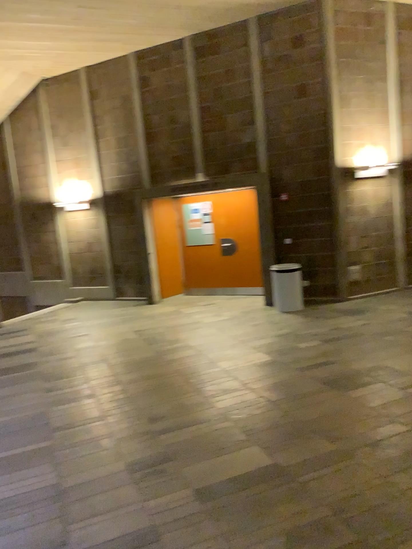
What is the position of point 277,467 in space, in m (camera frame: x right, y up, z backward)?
(0.47, -1.29, -2.95)

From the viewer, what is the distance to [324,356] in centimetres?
492

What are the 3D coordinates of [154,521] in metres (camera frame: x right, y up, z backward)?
(-0.29, -1.43, -2.58)

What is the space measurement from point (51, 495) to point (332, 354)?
3.17 metres

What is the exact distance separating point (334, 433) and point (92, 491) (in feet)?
5.66

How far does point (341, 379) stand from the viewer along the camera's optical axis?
4.27m

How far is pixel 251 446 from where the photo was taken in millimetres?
3254

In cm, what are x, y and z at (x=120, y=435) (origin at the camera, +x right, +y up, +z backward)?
(-67, -132, -360)

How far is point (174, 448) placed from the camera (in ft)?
10.9

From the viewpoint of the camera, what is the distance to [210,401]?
4.09 metres

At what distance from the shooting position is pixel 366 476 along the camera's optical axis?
2.77 m

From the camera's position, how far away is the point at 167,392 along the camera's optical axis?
4395mm

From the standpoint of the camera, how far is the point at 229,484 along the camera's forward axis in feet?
9.27

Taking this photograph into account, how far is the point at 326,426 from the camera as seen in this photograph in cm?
342
